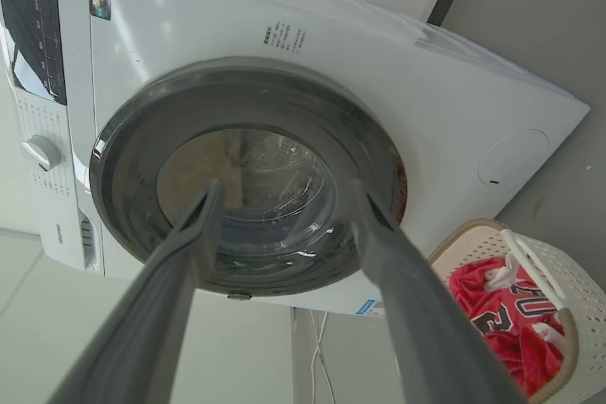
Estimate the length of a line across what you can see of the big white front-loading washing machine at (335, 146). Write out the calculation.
Physical span ≈ 80.6 cm
Edge pixels: (14, 94), (529, 178)
Span in the image = √((529 − 14)² + (178 − 94)²) = 522 px
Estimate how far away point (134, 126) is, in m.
0.391
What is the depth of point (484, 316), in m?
0.484
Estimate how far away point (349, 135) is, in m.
0.406
